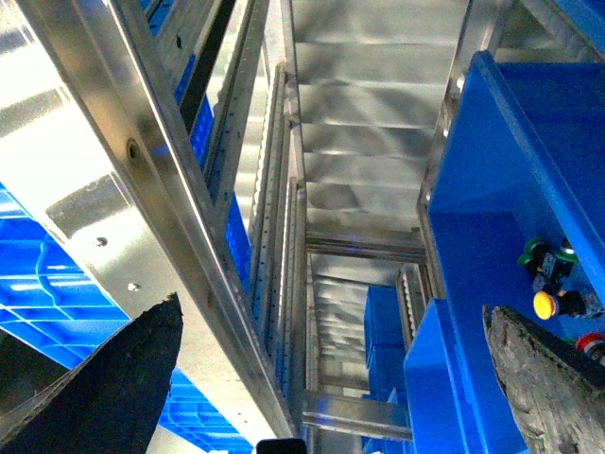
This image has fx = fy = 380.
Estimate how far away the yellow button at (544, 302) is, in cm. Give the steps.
True size ~ 3.7 cm
Edge pixels: (544, 292), (544, 319)
Apparent size = 319 - 292 = 27 px
Distance = focal length * true size / apparent size = 380 * 3.7 / 27 = 52.1 cm
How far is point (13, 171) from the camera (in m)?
0.189
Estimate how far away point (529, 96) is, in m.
0.447
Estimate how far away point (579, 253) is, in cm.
31.0
